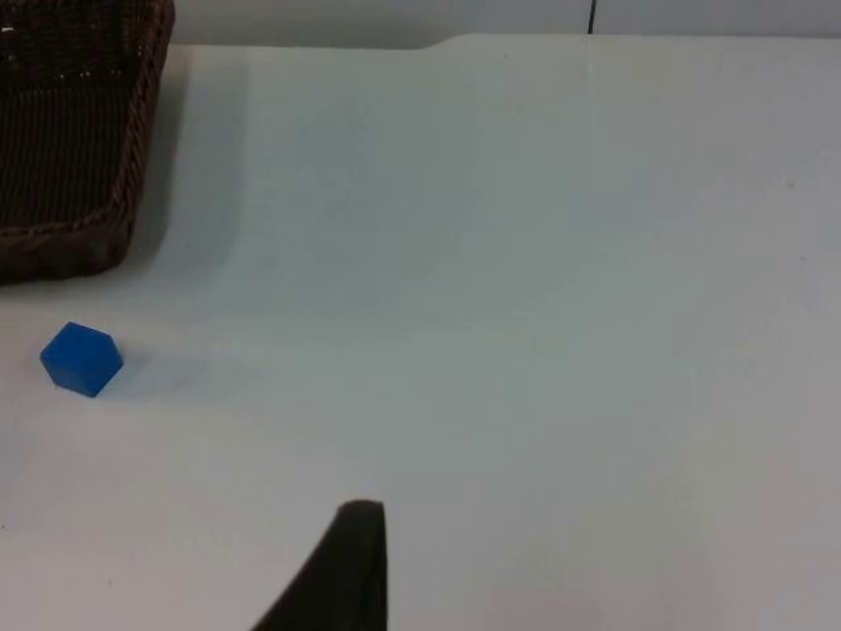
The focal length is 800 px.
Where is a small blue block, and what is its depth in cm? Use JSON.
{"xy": [82, 358], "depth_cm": 46.3}
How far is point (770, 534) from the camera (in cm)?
41.4
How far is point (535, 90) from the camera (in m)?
0.67
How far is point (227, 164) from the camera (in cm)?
61.7
